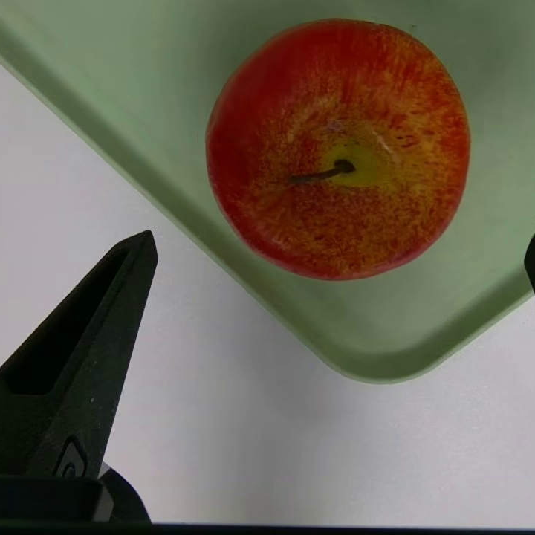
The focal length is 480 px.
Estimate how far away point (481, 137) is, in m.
0.186
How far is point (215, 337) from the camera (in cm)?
22.9
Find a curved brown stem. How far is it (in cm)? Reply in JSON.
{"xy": [344, 166], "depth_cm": 13.2}
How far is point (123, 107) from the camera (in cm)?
19.2
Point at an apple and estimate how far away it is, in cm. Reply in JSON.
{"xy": [338, 136], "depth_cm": 12.7}
